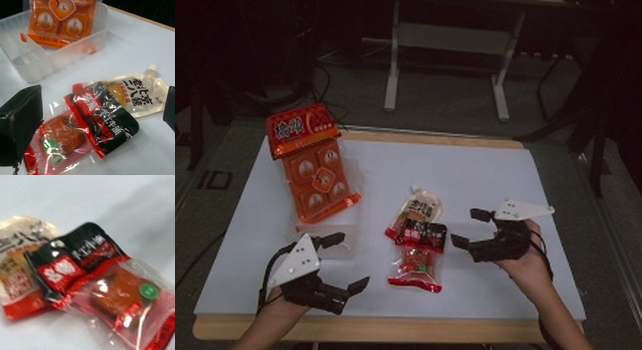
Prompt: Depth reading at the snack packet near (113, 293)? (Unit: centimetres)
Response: 27cm

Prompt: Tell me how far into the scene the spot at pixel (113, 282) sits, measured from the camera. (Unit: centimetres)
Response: 28cm

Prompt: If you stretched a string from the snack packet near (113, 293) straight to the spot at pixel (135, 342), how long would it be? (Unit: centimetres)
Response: 5cm

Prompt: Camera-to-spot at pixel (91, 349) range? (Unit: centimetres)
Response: 26cm

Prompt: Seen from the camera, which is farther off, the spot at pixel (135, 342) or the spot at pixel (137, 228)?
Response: the spot at pixel (137, 228)

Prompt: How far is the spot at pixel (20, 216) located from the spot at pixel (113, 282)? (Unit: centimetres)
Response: 18cm

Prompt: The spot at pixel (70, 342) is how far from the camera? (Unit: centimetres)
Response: 27cm

